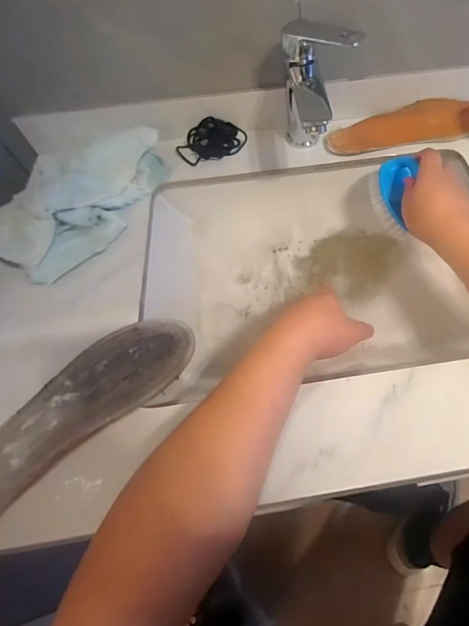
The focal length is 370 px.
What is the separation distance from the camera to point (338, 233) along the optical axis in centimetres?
54.5

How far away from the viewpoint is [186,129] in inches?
21.48

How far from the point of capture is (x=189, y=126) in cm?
53.9

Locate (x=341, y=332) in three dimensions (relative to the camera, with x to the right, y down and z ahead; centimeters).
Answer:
(11.1, 1.7, 36.8)

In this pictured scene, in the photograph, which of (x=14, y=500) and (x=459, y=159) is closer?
(x=14, y=500)

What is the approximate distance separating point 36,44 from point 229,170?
27.2 centimetres

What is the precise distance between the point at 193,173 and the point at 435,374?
15.82 inches

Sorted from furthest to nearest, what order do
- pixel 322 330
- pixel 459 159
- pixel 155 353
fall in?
1. pixel 459 159
2. pixel 155 353
3. pixel 322 330

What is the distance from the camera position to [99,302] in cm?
46.9

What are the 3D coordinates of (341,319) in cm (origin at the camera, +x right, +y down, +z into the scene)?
(11.2, 0.4, 37.1)

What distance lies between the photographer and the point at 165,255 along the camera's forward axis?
501 mm

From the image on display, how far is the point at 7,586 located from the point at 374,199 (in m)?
0.611

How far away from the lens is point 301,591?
980mm

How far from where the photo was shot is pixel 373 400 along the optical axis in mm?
354

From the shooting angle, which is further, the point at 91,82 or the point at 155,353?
the point at 91,82

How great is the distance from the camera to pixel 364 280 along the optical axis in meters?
0.505

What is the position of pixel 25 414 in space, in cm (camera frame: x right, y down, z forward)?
(-18.9, 8.8, 41.2)

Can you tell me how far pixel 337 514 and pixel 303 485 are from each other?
825mm

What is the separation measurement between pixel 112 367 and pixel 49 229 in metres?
0.176

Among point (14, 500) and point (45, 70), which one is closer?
point (14, 500)

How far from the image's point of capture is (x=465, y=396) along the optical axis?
32.8 centimetres

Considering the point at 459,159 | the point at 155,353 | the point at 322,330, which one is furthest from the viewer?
the point at 459,159

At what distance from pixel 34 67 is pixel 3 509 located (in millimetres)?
483
